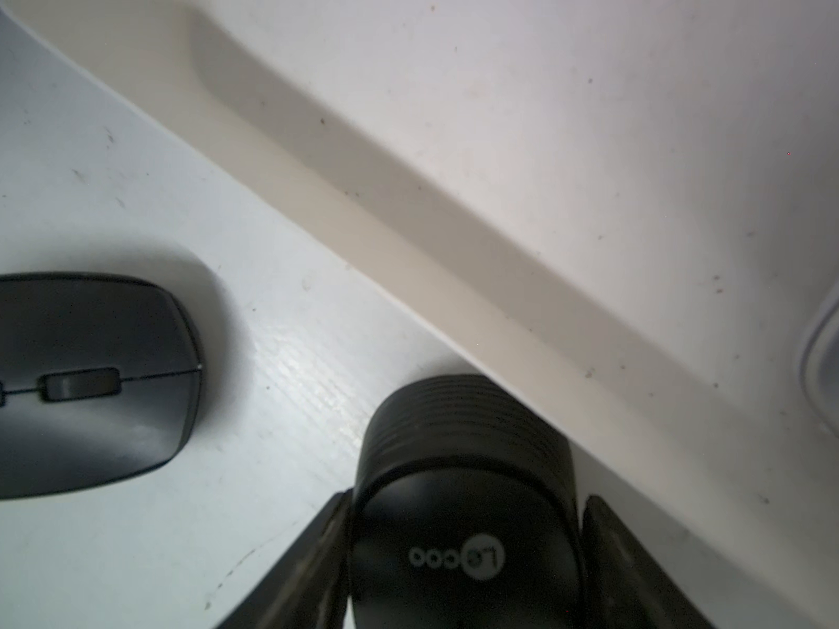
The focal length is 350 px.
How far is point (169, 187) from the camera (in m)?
0.11
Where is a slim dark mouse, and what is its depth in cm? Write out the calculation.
Location: (77, 363)
Edges: (77, 274), (77, 489)
Size in pixels = 489 - 274 = 215 px
True size ≈ 5.4 cm
Depth = focal length × true size / size in pixels = 350 × 5.4 / 215 = 8.8 cm
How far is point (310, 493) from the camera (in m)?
0.11
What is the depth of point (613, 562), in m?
0.07
